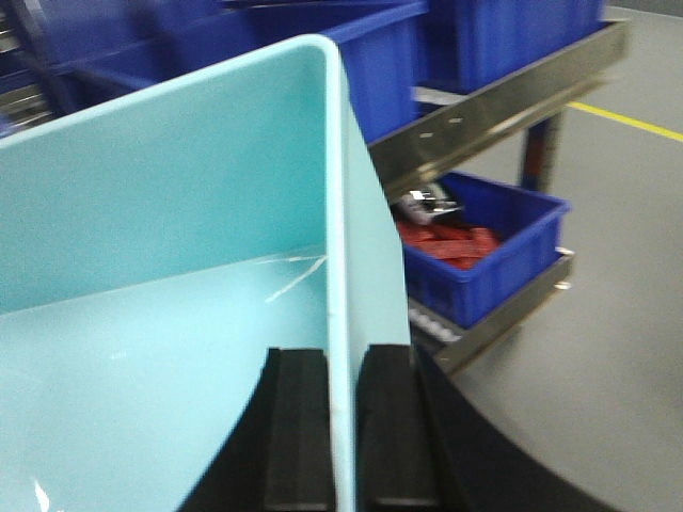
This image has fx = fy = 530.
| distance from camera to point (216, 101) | 18.2 centimetres |
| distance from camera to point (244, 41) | 104.9 centimetres |
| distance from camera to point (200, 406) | 21.3 centimetres |
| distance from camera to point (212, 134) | 19.6 centimetres |
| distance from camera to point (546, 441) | 127.9 centimetres |
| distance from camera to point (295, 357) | 11.0 centimetres |
